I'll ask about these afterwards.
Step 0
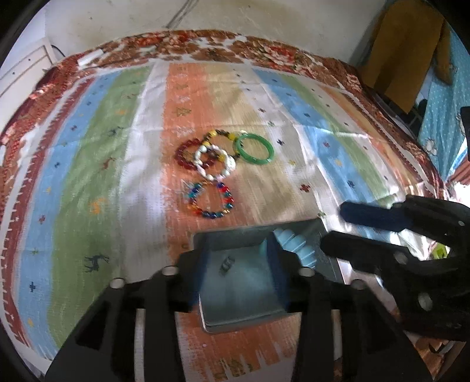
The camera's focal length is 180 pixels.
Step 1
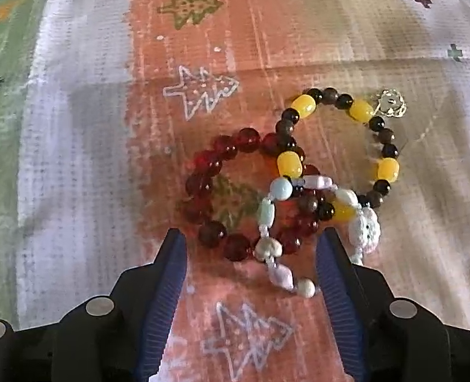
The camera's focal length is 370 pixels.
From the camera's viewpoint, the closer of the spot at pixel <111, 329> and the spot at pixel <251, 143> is the spot at pixel <111, 329>.
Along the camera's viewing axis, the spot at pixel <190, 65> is 0.211 m out.
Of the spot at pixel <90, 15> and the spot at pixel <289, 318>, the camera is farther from the spot at pixel <90, 15>.
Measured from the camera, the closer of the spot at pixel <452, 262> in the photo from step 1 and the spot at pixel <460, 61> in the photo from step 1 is the spot at pixel <452, 262> in the photo from step 1.
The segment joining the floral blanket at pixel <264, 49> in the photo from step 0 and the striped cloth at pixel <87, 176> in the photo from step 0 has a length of 0.954 m.
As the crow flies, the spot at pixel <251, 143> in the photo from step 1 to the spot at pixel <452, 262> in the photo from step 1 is 0.135 m.
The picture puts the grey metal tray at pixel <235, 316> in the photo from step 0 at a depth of 0.172 m.
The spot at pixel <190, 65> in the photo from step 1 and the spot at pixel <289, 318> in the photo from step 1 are 0.152 m apart.
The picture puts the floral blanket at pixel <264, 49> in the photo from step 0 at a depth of 0.712 m.
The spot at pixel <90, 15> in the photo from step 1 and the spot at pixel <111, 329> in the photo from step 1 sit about 0.217 m from each other.
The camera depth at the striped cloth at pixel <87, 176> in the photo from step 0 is 0.220 m.
